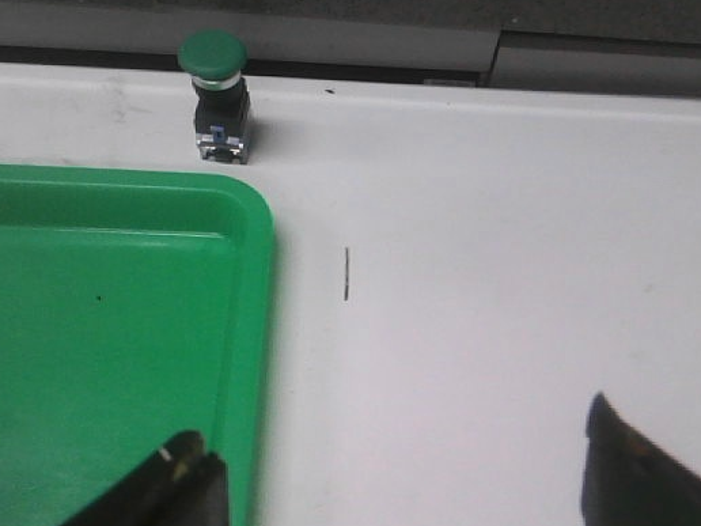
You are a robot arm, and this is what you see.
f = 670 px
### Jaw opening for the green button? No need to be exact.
4 centimeters

